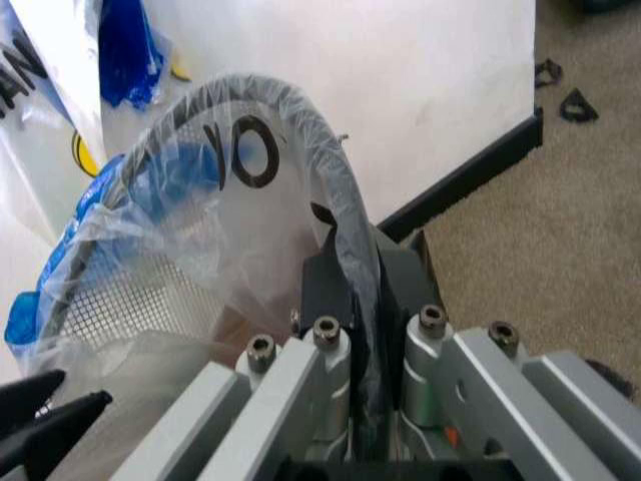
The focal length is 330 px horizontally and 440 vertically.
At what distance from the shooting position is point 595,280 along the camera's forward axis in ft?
1.36

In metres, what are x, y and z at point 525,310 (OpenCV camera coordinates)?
(0.281, 0.067, 0.435)

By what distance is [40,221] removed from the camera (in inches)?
14.72

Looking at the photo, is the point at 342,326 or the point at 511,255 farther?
the point at 511,255

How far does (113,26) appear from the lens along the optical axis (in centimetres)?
27.2

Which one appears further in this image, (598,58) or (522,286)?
(598,58)

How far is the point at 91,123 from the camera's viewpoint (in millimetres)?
276

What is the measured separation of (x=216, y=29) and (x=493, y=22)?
357mm

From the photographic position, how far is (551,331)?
1.346 feet

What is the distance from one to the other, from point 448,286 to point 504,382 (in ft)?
1.51

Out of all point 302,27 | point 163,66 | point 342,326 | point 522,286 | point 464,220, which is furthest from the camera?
point 464,220

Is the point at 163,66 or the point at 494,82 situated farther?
the point at 494,82

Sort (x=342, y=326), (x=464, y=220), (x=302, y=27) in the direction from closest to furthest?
(x=342, y=326), (x=302, y=27), (x=464, y=220)

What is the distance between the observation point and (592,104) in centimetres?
54.2

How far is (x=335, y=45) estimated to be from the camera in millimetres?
398

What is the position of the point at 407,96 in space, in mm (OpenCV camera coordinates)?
(126, -154, 454)

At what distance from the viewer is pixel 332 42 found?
15.56 inches

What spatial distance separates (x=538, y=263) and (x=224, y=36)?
47.0cm

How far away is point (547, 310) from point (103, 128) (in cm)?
53.6

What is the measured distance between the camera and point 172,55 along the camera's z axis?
1.156 feet

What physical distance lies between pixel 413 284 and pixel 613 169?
1.824 ft

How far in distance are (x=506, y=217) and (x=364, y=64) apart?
11.53 inches

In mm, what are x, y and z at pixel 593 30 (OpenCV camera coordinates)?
(529, -305, 616)
